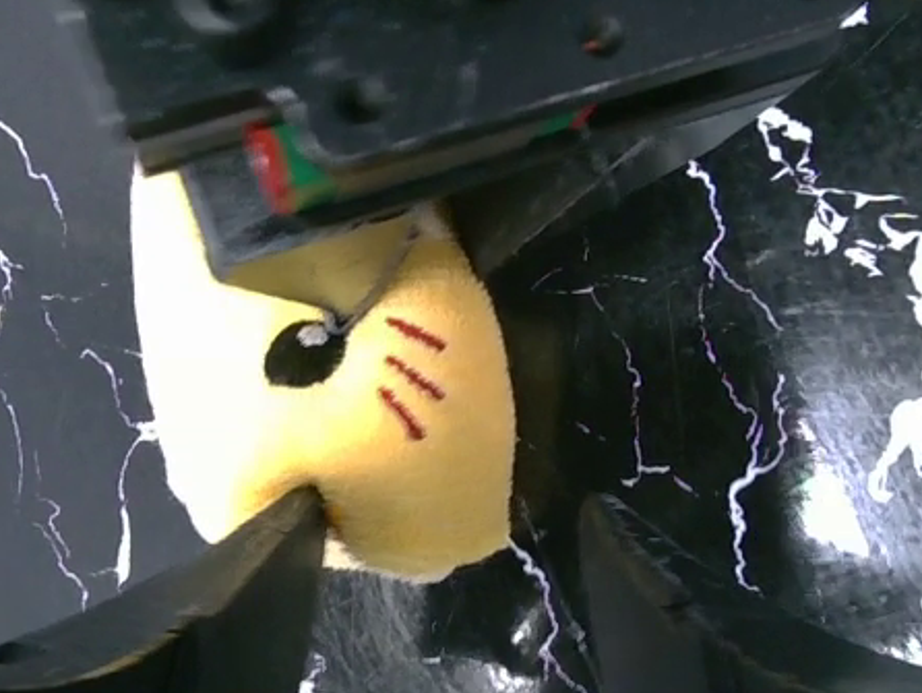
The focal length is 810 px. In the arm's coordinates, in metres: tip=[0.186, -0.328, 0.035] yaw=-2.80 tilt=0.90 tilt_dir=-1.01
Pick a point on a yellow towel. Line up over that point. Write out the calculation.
Yellow towel: at (404, 439)
Going straight down, the gripper lands at: (449, 519)
Gap right in the image ≈ -0.003 m
Gap up in the image ≈ 0.015 m
Image right, in the arm's axes = (cos(yaw), sin(yaw)) = (cos(-2.80), sin(-2.80)) = (-0.942, -0.335)
Image up, in the arm's axes = (-sin(yaw), cos(yaw)) = (0.335, -0.942)
Move = gap right × image right + gap up × image up = -0.003 × (-0.942, -0.335) + 0.015 × (0.335, -0.942) = (0.008, -0.013) m
Target = tip + move = (0.186, -0.328) + (0.008, -0.013) = (0.194, -0.341) m
Length of the move = √(0.008² + (-0.013)²) = 0.015 m
Lined up before the move (within 0.02 m)? 0.015 < 0.02, so yes
